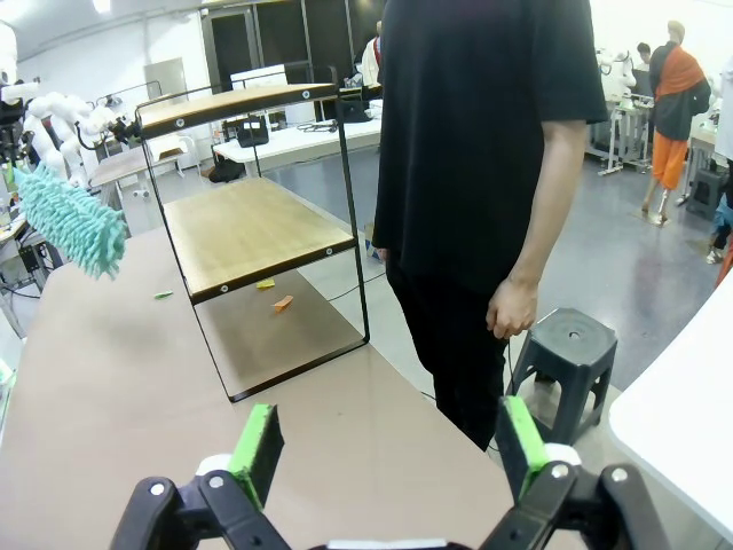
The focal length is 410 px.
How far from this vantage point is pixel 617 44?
3.460m

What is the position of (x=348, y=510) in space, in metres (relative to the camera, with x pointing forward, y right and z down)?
(0.358, -0.018, 0.216)

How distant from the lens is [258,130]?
1.926 meters

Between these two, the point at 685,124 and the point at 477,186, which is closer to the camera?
the point at 477,186

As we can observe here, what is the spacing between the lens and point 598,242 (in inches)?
93.27

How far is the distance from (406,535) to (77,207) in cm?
62.0

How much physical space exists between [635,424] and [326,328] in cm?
44.4

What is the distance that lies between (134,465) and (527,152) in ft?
2.109

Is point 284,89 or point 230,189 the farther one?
point 230,189

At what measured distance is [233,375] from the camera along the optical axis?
0.539 metres

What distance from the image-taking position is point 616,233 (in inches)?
96.03

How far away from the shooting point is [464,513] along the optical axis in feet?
1.116

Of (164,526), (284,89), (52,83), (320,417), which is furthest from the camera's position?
(52,83)

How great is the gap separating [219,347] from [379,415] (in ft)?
0.922

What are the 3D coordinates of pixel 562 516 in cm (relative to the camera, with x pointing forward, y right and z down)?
(8.6, 5.0, 5.9)

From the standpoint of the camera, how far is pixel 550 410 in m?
1.274

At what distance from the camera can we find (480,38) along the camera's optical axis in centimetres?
45.7

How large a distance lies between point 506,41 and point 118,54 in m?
6.102

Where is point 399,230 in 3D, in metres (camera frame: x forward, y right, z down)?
(0.751, 0.057, -0.101)

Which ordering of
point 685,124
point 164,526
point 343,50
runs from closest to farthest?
1. point 164,526
2. point 685,124
3. point 343,50

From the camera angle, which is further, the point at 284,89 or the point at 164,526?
the point at 284,89

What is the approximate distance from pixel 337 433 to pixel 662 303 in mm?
2052

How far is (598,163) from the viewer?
3831 millimetres
